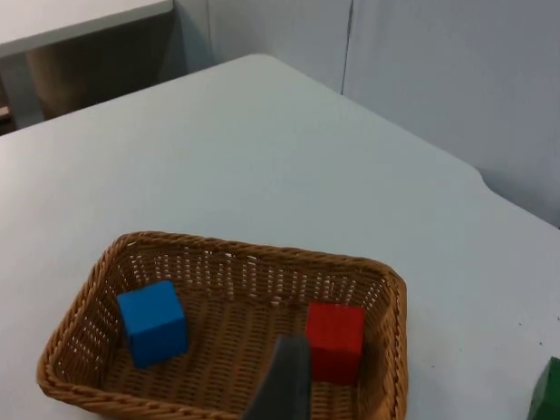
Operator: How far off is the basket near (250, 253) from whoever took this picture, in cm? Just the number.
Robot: 55.1
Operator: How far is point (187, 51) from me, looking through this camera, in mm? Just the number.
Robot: 1287
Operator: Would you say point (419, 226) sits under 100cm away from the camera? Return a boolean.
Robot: true
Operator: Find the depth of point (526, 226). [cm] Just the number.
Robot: 69.3
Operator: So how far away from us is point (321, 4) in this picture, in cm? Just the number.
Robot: 89.2
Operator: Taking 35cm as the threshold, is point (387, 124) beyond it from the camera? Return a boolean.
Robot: true
